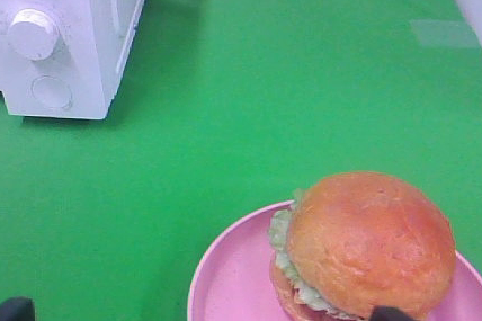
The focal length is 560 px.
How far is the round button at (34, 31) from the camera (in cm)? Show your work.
True span ≈ 3.9 cm
Edge pixels: (22, 55), (44, 12)
Span in pixels = sqrt((44 - 22)^2 + (55 - 12)^2) = 48 px
Distance = focal length * true span / span in pixels = 560 * 3.9 / 48 = 45.5 cm
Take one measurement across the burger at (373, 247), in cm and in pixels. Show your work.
True span ≈ 12.3 cm
Edge pixels: (283, 308), (436, 206)
Span in pixels = sqrt((436 - 283)^2 + (308 - 206)^2) = 184 px
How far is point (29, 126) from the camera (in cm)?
53.8
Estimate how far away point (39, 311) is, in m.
0.405
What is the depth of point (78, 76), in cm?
48.5
